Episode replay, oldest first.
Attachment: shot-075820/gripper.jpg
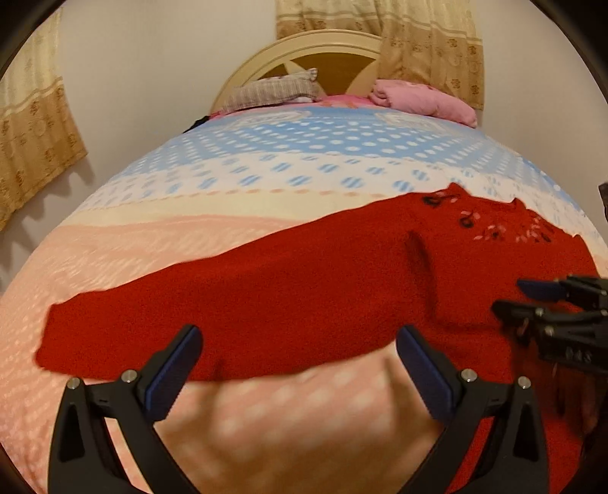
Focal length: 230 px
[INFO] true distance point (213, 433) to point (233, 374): 4.2 cm
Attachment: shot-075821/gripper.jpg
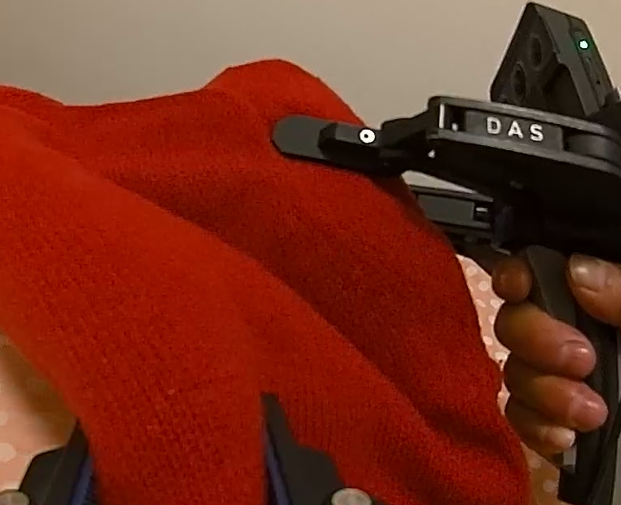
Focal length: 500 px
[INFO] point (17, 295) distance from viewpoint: 11.0 cm
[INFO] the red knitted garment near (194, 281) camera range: 12.4 cm
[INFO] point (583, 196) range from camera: 16.2 cm
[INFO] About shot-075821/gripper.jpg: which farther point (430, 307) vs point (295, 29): Point (295, 29)
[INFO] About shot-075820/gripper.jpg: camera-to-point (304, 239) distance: 21.8 cm
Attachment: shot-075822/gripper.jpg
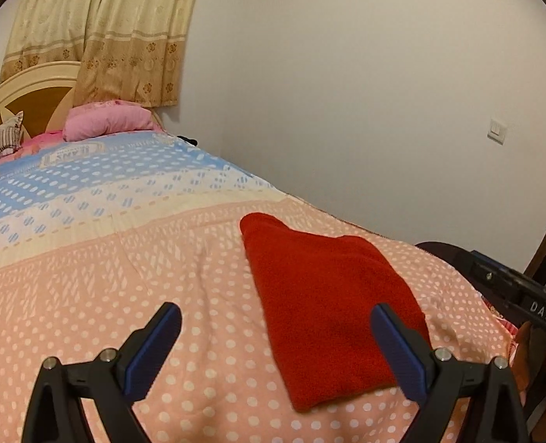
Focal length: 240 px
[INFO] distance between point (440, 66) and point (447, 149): 45.1 cm
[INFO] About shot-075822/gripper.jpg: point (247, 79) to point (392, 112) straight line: 122.7 cm
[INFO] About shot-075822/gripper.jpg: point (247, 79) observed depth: 173.3 cm
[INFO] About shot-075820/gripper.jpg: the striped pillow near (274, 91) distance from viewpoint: 113.4 cm
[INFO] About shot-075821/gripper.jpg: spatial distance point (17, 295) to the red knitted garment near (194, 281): 4.6 cm
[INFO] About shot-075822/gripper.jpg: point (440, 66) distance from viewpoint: 79.2 cm
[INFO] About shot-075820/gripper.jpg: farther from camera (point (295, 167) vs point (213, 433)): Point (295, 167)
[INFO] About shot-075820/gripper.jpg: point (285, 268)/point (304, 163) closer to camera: Point (285, 268)
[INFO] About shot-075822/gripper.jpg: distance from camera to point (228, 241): 39.4 cm
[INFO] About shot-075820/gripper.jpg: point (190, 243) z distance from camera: 23.9 cm
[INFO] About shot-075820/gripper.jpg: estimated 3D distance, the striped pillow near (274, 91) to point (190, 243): 133.9 cm
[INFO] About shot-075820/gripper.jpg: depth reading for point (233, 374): 13.2 cm
